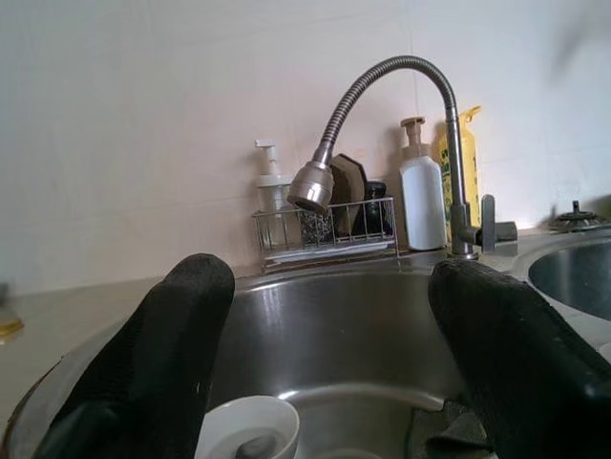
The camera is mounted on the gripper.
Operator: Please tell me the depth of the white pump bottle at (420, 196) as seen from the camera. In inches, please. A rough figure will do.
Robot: about 21 in
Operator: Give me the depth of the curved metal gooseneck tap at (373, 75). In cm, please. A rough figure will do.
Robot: about 41 cm
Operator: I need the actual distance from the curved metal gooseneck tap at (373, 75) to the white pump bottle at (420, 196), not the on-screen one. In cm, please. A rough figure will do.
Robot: about 20 cm
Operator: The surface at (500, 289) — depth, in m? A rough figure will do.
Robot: about 0.08 m
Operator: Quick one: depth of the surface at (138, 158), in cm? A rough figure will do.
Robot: about 60 cm
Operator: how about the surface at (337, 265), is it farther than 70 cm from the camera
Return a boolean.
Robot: false
